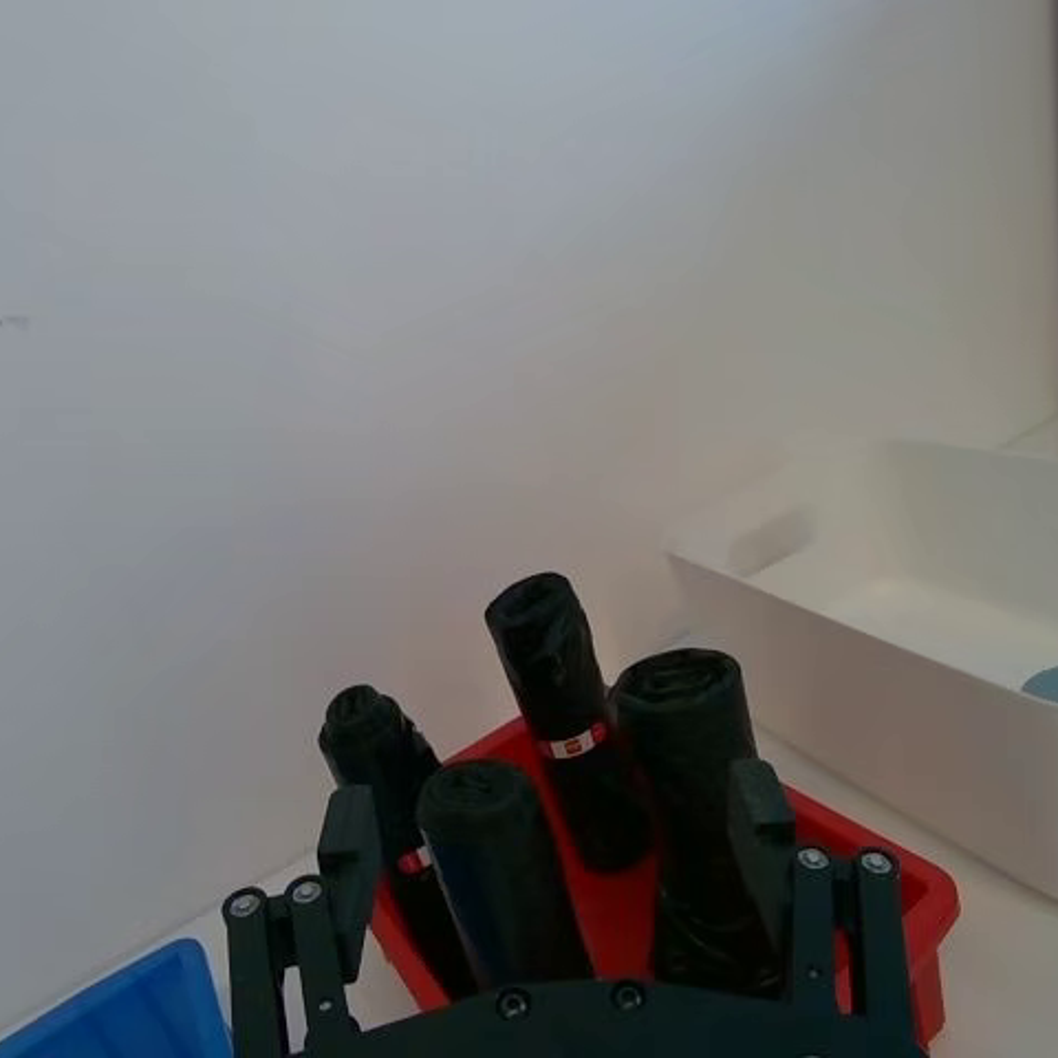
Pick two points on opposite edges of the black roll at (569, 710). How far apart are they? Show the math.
Physical span ≈ 15.9 cm
Opposite edges: (521, 580), (628, 865)
Span in the image = √((628 − 521)² + (865 − 580)²) = 304 px
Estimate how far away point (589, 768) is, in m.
0.420
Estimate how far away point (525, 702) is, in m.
0.408
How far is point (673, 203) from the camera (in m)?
0.589
